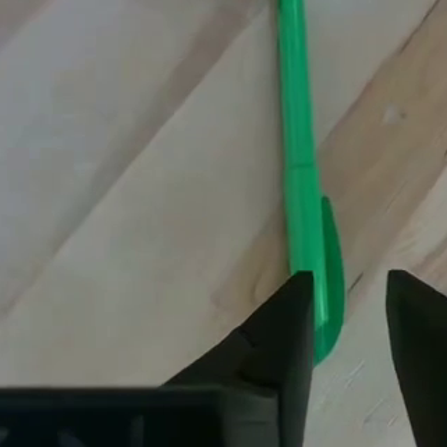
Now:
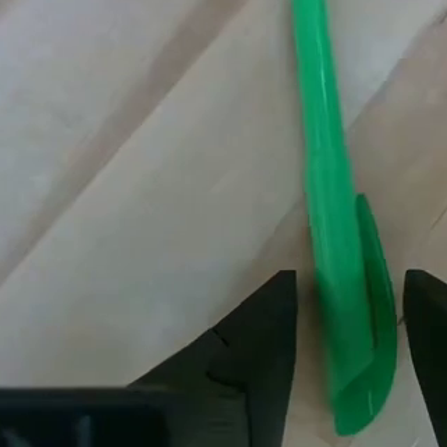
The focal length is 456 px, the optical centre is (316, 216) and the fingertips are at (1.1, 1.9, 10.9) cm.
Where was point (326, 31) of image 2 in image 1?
[305, 63]
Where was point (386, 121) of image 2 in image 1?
[352, 134]
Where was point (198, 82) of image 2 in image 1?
[211, 93]
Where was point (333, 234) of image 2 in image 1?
[305, 231]
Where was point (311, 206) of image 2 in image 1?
[288, 209]
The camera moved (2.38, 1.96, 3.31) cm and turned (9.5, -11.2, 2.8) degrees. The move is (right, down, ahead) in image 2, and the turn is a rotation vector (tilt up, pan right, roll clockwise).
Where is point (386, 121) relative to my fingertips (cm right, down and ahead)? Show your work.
In image 1: (352, 134)
Lens distortion: small
With the camera's turn undone = (352, 134) rotated by (-9.5, 11.2, -2.8) degrees = (441, 205)
Parallax in y = 205 - 121 = 84 px
Pixels from centre = 205 - 216 = -11 px
Depth = (focal length * move down - pixels from centre * move ahead) / parallax = (456 * 1.96 - (-11) * 3.31) / 84 = (893.76 - (-36.41)) / 84 = 930.17 / 84 = 11.1 cm
Right of the camera = (x - centre x) * depth / focal length = (386 - 316) * 11.1 / 456 = 1.7 cm
Down from the camera = (y - centre y) * depth / focal length = (121 - 216) * 11.1 / 456 = -2.3 cm
From the fingertips = (right, down, depth) - fingertips = (1.7, -2.3, 11.1) - (1.1, 1.9, 10.9) = (0.6, -4.2, 0.2) cm
If I closed now, would that point be between the fingertips? no
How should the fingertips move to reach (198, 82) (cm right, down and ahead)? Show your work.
In image 1: (211, 93)
Lens distortion: small
With the camera's turn undone = (211, 93) rotated by (-9.5, 11.2, -2.8) degrees = (300, 176)
Parallax in x = 300 - 198 = 102 px
Pixels from centre = 300 - 316 = -16 px
Depth = (focal length * move right - pixels from centre * move ahead) / parallax = (456 * 2.38 - (-16) * 3.31) / 102 = (1085.28 - (-52.96)) / 102 = 1138.24 / 102 = 11.2 cm
Right of the camera = (x - centre x) * depth / focal length = (198 - 316) * 11.2 / 456 = -2.9 cm
Down from the camera = (y - centre y) * depth / focal length = (82 - 216) * 11.2 / 456 = -3.3 cm
From the fingertips = (right, down, depth) - fingertips = (-2.9, -3.3, 11.2) - (1.1, 1.9, 10.9) = (-4.0, -5.2, 0.3) cm
If I closed now, would that point be between the fingertips? no
